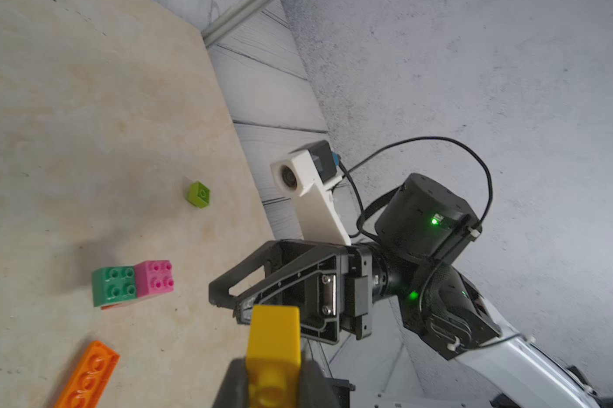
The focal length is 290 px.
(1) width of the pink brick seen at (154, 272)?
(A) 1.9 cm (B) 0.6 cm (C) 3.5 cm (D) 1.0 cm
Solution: (C)
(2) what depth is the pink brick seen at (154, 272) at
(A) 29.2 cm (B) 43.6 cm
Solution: (A)
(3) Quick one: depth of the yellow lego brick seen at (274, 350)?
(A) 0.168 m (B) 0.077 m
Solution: (B)
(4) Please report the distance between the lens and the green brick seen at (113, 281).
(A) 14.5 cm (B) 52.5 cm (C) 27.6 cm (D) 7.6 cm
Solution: (C)
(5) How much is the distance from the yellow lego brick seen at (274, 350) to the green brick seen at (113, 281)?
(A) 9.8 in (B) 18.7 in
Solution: (A)
